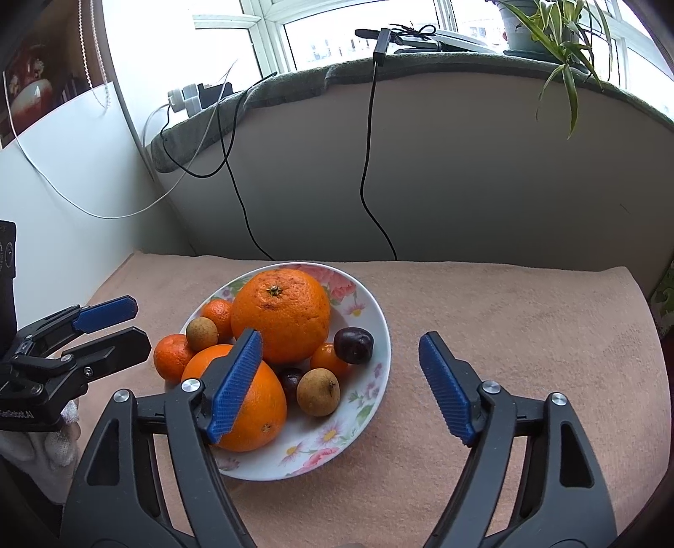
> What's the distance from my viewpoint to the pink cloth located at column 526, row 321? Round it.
I'd say 0.16 m.
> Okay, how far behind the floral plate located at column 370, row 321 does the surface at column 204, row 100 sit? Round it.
Just about 0.19 m.
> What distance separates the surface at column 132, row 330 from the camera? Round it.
About 0.10 m from the camera.
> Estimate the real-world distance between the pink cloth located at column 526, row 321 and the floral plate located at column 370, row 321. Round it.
About 0.13 m.
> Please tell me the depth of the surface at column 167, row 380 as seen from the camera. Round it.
The surface at column 167, row 380 sits about 0.15 m away.
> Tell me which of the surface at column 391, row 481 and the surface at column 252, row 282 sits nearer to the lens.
The surface at column 391, row 481 is closer to the camera.
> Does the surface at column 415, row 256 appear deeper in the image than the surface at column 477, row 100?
Yes.
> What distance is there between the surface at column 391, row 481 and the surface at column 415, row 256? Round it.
approx 0.34 m
